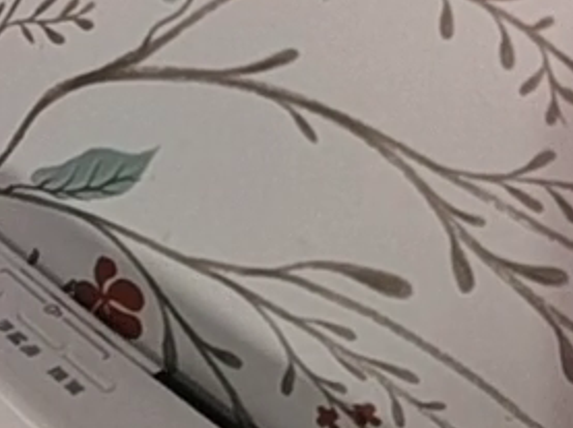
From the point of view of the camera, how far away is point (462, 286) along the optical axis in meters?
0.085

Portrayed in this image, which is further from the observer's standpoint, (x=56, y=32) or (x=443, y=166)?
(x=56, y=32)

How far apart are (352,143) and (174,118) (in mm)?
28

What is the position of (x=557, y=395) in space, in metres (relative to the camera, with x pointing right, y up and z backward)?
(0.034, -0.022, -0.081)

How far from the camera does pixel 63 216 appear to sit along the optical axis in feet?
0.386

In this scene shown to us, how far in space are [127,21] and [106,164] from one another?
23 mm

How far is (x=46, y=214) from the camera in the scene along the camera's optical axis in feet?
0.393

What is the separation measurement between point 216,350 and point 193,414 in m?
0.010

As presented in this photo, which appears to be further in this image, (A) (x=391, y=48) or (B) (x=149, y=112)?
(B) (x=149, y=112)

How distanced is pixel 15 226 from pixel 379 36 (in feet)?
0.253

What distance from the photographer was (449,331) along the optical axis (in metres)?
0.087

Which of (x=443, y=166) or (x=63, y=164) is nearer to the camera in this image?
(x=443, y=166)

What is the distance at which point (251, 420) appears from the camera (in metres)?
0.105

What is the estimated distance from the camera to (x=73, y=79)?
11.1 cm

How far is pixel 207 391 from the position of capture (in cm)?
10.9

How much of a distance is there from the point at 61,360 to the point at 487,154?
6.8 centimetres

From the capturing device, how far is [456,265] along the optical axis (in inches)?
3.35

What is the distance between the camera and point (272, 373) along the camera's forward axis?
0.102 metres

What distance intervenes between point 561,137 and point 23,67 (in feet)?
0.290

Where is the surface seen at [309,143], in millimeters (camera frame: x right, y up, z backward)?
(3, 9, -92)

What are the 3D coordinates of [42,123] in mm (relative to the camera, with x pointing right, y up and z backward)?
(-42, 16, -116)
